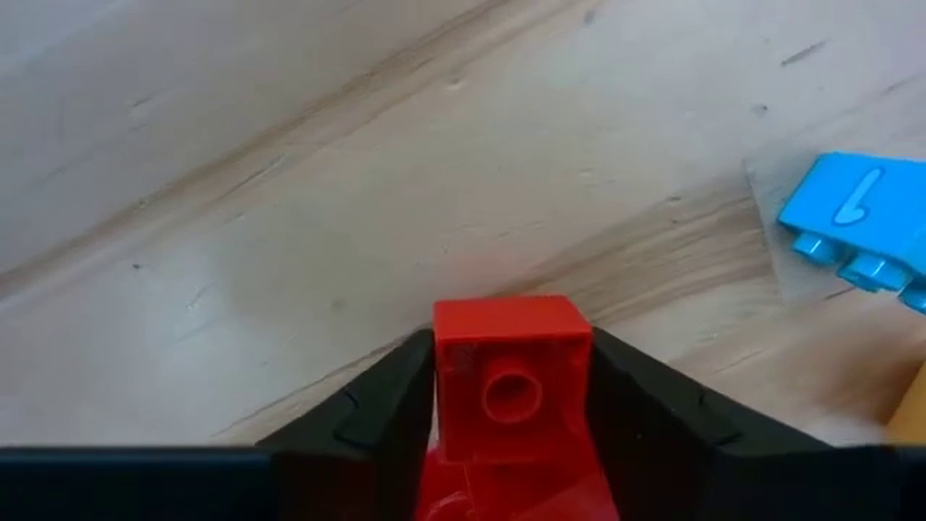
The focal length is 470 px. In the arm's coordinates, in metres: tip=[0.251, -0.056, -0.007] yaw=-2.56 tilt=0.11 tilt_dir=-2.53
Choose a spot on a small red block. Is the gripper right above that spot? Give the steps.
Small red block: pixel (510, 379)
Spot straight below the gripper: (510, 346)
Offset right in the image: about -0.004 m
Offset up in the image: about 0.003 m
Image right, in the arm's axes = (cos(yaw), sin(yaw)) = (cos(-2.56), sin(-2.56)) = (-0.836, -0.549)
Image up, in the arm's axes = (-sin(yaw), cos(yaw)) = (0.549, -0.836)
Move = offset right * image right + offset up * image up = -0.004 * (-0.836, -0.549) + 0.003 * (0.549, -0.836) = (0.005, 0.000) m
New position = tip + move = (0.251, -0.056) + (0.005, 0.000) = (0.256, -0.056) m
Length of the move = sqrt(0.005^2 + 0.000^2) = 0.005 m
Lined up (within 0.02 m)? 0.005 < 0.02, so yes
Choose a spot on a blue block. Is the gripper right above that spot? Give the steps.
Blue block: pixel (854, 217)
Spot straight below the gripper: (510, 346)
Offset right in the image: about 0.069 m
Offset up in the image: about 0.031 m
Image right, in the arm's axes = (cos(yaw), sin(yaw)) = (cos(-2.56), sin(-2.56)) = (-0.836, -0.549)
Image up, in the arm's axes = (-sin(yaw), cos(yaw)) = (0.549, -0.836)
Move = offset right * image right + offset up * image up = 0.069 * (-0.836, -0.549) + 0.031 * (0.549, -0.836) = (-0.041, -0.064) m
New position = tip + move = (0.251, -0.056) + (-0.041, -0.064) = (0.210, -0.120) m
Length of the move = sqrt((-0.041)^2 + (-0.064)^2) = 0.076 m
Lined up (within 0.02 m)? 0.076 >= 0.02, so no
